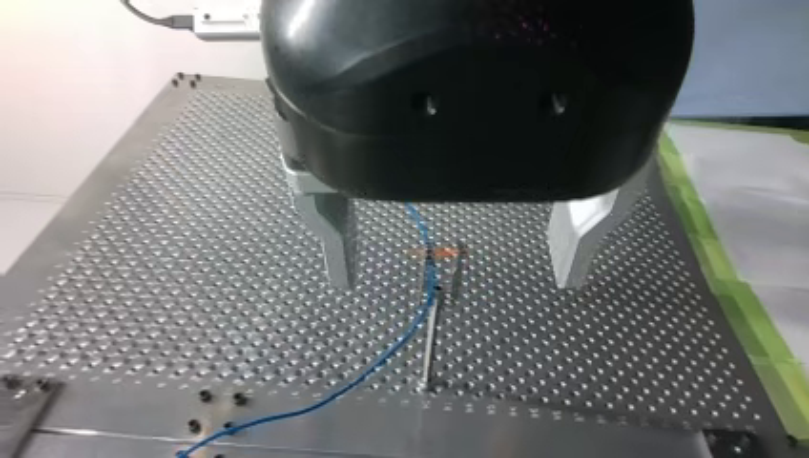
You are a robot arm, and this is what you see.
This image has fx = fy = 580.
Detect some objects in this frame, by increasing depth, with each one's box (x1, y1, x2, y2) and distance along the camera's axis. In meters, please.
1. thin metal rod: [422, 286, 445, 393]; 0.491 m
2. green tape: [660, 135, 809, 443]; 0.590 m

